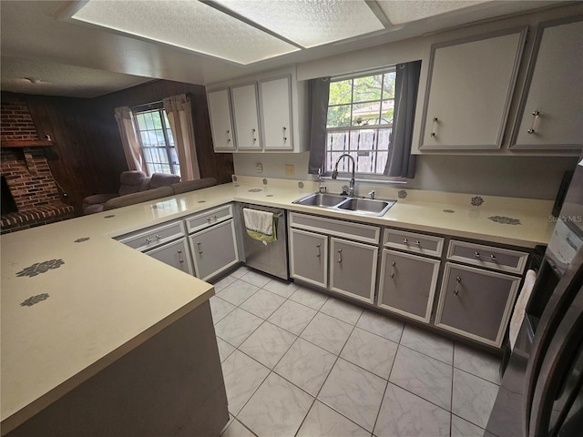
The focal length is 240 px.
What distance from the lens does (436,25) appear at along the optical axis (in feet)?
4.79

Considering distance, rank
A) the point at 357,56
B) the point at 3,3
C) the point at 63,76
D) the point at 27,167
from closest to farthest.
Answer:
the point at 3,3, the point at 357,56, the point at 63,76, the point at 27,167

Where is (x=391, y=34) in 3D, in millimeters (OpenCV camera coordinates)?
(661, -1222, 1585)

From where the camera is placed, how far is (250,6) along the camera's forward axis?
3.92 feet

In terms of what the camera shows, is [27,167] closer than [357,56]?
No

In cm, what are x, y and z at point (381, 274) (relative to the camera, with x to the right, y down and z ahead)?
(70, 43, 186)

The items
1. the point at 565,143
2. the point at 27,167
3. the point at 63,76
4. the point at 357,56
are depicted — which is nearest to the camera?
the point at 565,143

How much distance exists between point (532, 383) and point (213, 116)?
3.11m

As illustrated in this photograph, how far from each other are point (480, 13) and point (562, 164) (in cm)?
108

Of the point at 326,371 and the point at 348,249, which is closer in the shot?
the point at 326,371

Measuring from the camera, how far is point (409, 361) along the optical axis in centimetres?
162

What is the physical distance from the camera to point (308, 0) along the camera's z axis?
1.17 metres

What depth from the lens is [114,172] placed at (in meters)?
5.20

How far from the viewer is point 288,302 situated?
2.22 meters

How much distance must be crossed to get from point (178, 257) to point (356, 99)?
2.16 meters

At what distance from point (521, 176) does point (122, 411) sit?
2.54 m

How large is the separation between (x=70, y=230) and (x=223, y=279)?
1353 mm

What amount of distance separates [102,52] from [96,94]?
3.76m

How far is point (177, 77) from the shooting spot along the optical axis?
2494 millimetres

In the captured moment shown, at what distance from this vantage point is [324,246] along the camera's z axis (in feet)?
6.84

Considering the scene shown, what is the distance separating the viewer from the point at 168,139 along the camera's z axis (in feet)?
13.7

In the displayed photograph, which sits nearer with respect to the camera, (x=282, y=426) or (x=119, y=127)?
(x=282, y=426)

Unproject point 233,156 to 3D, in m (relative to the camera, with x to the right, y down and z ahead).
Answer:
(-0.78, -0.84, 3.21)
